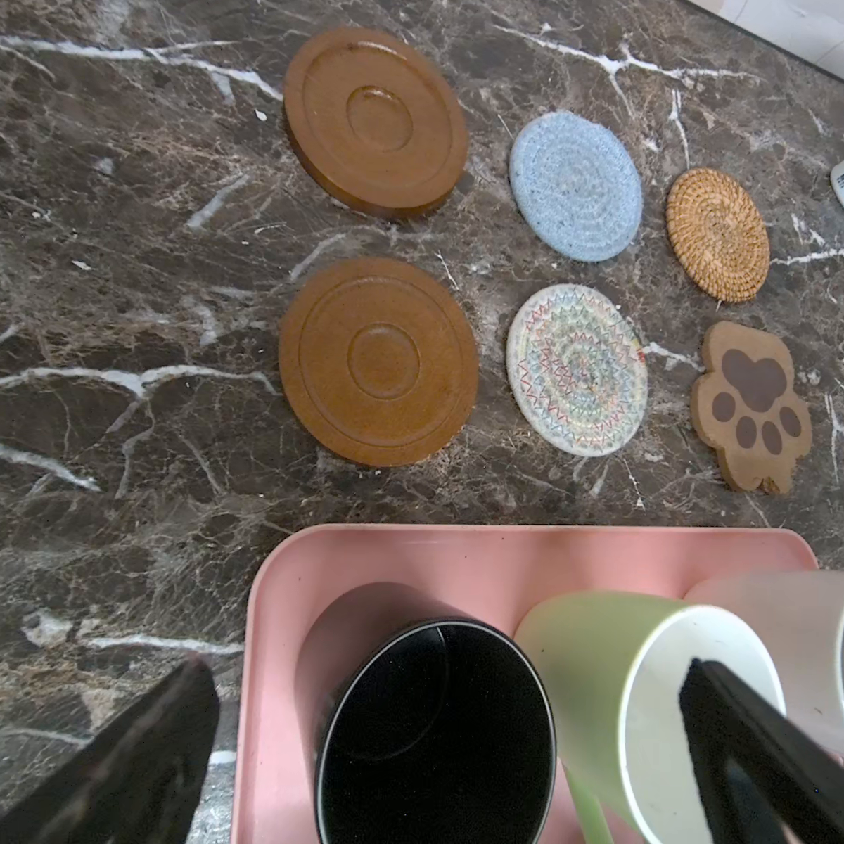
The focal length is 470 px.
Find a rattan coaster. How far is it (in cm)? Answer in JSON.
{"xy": [717, 230], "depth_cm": 37.6}
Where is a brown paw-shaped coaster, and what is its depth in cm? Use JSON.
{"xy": [749, 414], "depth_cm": 35.2}
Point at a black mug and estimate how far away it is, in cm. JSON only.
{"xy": [421, 695], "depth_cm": 23.2}
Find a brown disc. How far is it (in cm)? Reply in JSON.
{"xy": [379, 138], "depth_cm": 28.0}
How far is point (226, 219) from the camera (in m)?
0.248
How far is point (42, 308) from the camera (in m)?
0.213
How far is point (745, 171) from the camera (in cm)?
41.1
